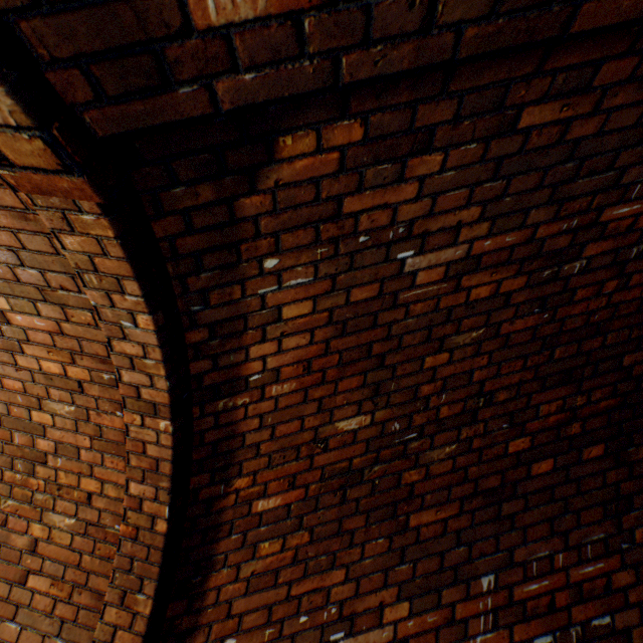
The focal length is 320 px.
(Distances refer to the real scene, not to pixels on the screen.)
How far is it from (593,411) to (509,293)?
1031 mm

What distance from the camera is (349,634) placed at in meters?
1.82

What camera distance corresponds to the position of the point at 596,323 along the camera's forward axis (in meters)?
1.95

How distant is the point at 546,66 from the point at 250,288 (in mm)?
1384

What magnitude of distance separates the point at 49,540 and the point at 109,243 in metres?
2.05

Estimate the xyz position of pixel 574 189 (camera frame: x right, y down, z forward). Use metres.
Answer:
(1.20, -0.63, 1.52)

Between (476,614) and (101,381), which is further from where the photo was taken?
(476,614)

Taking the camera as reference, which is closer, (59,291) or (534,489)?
(59,291)

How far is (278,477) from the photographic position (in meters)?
1.93

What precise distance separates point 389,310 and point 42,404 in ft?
6.68

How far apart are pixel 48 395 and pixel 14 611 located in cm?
135

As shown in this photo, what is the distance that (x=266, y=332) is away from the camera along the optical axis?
5.38ft

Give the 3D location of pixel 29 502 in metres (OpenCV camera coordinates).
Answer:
(-1.81, 1.12, 1.99)

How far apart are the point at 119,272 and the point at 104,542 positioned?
175 centimetres

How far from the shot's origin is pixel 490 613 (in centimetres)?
182

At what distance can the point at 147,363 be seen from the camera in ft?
4.78

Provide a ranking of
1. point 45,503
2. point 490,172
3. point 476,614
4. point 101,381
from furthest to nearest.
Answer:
1. point 45,503
2. point 476,614
3. point 101,381
4. point 490,172

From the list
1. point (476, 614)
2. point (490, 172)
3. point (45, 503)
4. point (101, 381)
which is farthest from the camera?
point (45, 503)

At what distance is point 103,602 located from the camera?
1878 millimetres

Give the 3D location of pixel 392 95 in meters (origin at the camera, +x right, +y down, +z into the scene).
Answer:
(0.24, -0.76, 1.08)

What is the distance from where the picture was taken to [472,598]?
185 centimetres

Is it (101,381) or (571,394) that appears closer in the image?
(101,381)

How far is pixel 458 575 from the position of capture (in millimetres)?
1887
